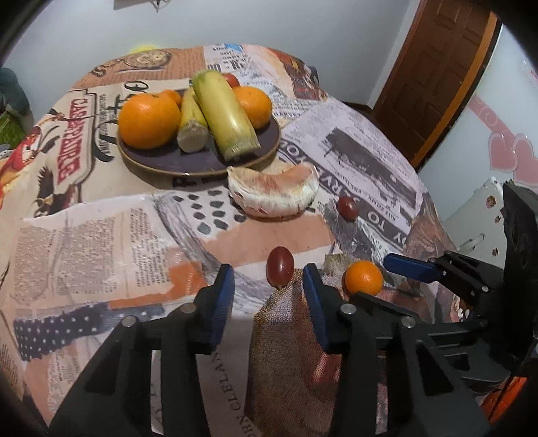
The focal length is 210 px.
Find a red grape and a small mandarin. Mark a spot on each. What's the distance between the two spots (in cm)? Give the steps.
Red grape: pixel (280, 266), depth ≈ 13.8 cm
Small mandarin: pixel (364, 277), depth ≈ 14.5 cm
Offset across the image ≈ 6.8 cm
Depth offset = 14.5 - 13.8 = 0.7 cm
Straight-line distance = √(offset across the image² + depth offset²) = √(6.8² + 0.7²) = 6.8 cm
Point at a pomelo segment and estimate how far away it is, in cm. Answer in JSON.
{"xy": [272, 193], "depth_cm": 16.8}
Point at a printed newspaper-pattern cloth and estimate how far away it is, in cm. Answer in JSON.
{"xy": [101, 219], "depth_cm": 13.4}
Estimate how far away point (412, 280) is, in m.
0.18
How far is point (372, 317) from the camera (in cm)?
6.9
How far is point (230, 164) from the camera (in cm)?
18.5
